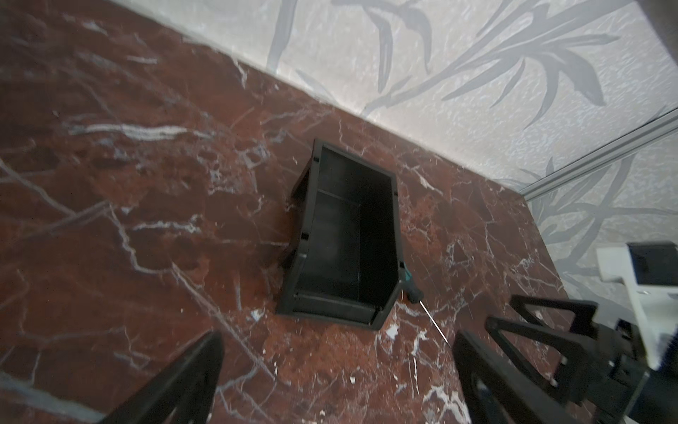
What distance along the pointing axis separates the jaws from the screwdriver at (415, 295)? 0.182 m.
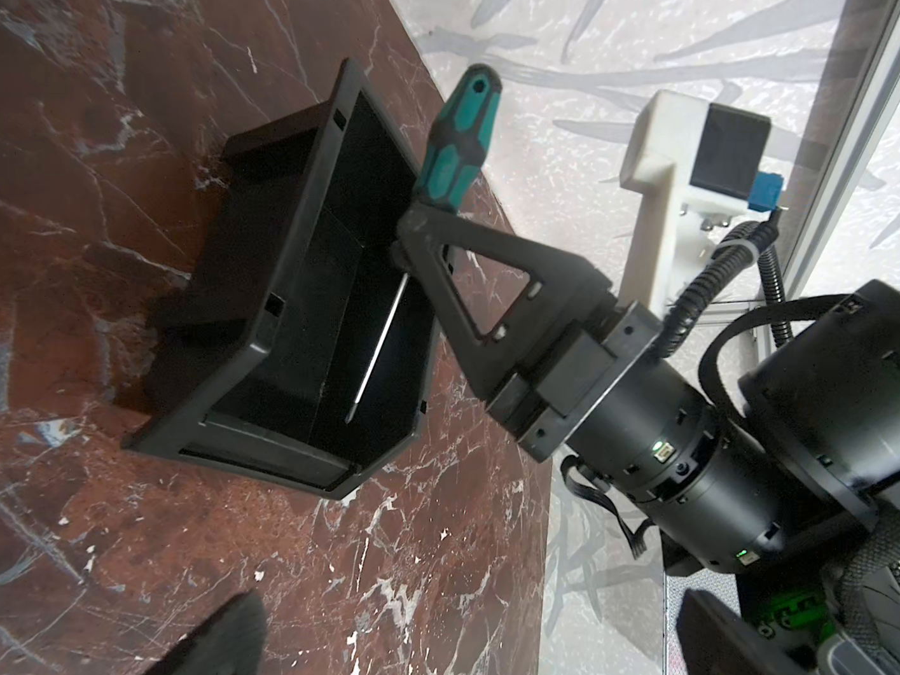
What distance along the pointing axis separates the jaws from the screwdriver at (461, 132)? 0.136 m.
